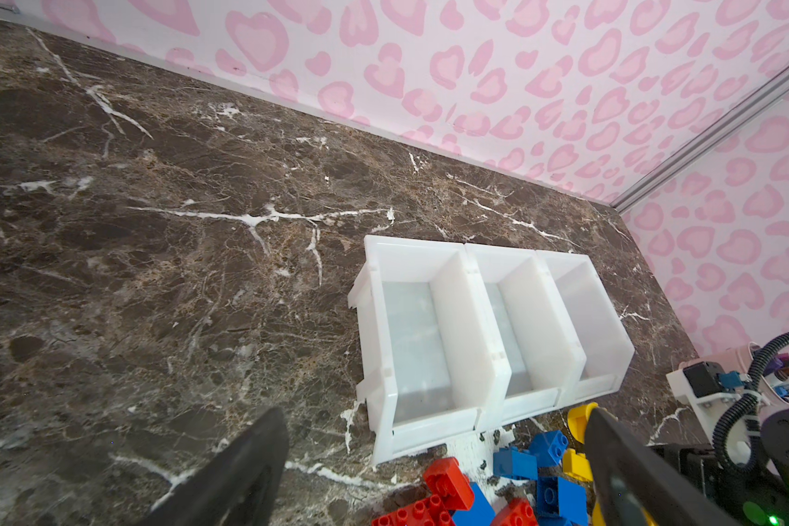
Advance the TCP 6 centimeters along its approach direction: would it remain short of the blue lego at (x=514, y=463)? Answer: Yep
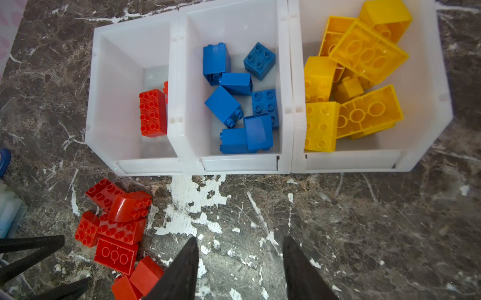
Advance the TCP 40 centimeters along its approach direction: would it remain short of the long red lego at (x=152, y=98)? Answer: Nope
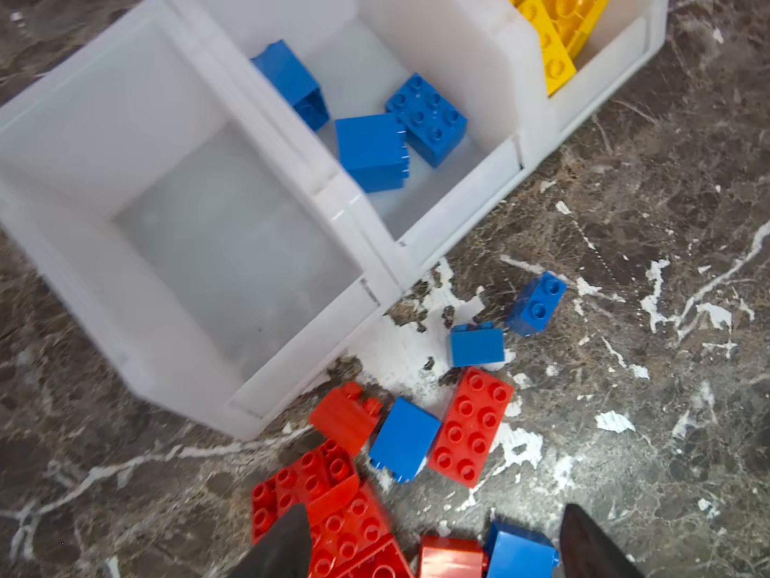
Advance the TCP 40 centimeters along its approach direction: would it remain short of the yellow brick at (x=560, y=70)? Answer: Nope
